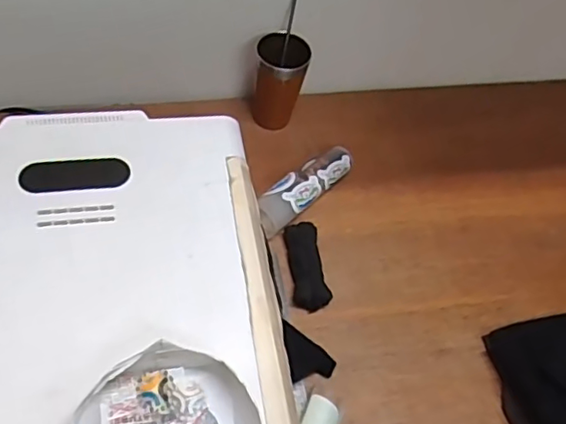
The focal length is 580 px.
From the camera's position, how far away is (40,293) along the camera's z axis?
58.2 centimetres

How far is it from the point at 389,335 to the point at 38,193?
0.492 meters

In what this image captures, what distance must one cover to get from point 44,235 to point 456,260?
1.922 feet

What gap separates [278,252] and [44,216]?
1.113ft

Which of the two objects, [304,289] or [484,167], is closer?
[304,289]

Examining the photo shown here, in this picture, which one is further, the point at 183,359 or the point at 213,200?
the point at 213,200

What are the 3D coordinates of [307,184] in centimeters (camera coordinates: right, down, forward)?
(3.5, -4.0, 85.8)

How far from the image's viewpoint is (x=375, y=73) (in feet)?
4.333

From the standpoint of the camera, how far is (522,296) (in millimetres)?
862

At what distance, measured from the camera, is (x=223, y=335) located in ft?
1.946

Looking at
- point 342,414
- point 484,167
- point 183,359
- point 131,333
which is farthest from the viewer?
point 484,167

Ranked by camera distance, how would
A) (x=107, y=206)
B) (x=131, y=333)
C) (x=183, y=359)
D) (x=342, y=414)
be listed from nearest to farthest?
1. (x=183, y=359)
2. (x=131, y=333)
3. (x=107, y=206)
4. (x=342, y=414)

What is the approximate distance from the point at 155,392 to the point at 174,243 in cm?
16.6

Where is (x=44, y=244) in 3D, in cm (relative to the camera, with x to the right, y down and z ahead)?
(-25.6, 3.5, 61.0)

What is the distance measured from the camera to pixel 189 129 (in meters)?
0.712

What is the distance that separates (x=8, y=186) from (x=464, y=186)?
689mm

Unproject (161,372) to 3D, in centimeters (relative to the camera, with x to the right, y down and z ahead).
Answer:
(-11.6, 15.2, 54.5)

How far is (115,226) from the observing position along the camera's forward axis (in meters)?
0.633

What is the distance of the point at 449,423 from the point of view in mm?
748

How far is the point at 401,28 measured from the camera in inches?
49.08

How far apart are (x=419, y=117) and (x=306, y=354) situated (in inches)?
18.56

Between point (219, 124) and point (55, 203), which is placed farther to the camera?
point (219, 124)

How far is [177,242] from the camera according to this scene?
0.634 m
